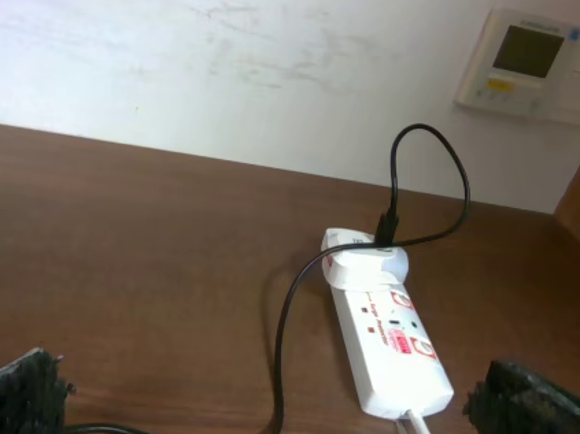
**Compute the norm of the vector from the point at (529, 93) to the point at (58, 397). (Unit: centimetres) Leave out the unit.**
69.6

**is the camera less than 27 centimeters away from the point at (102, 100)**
No

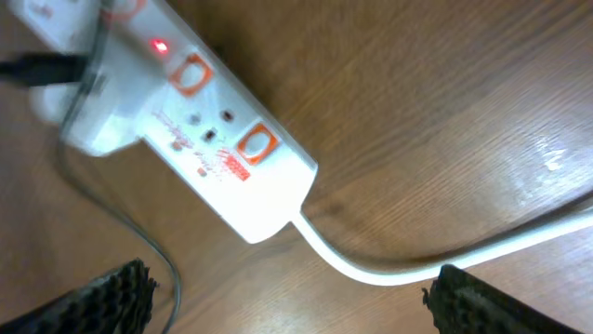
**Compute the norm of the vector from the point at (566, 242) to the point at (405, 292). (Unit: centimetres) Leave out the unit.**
10.5

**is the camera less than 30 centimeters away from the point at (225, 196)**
Yes

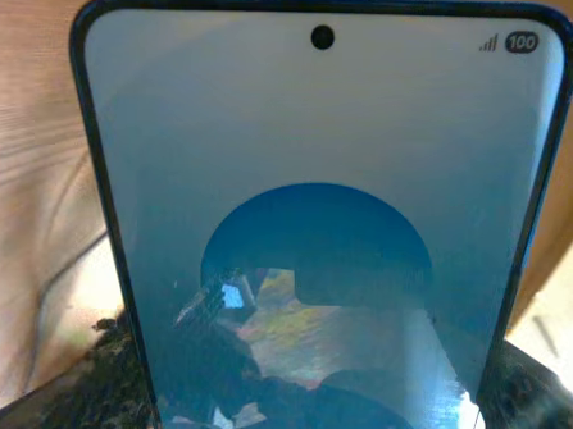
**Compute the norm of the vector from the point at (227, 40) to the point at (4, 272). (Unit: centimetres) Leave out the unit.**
32.0

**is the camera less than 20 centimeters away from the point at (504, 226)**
Yes

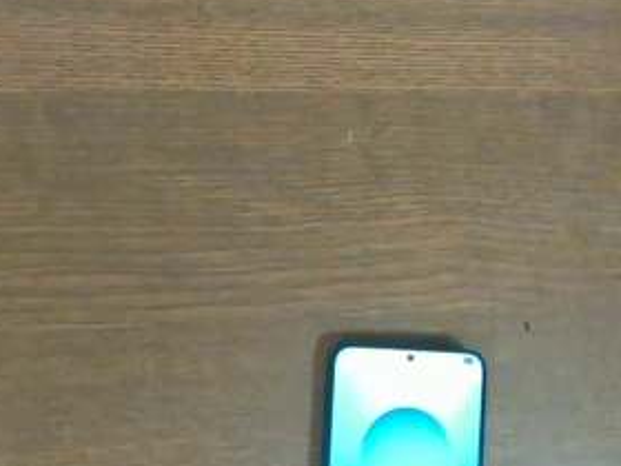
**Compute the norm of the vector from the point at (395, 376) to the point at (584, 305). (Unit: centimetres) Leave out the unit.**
11.1

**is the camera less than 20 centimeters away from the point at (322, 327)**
No

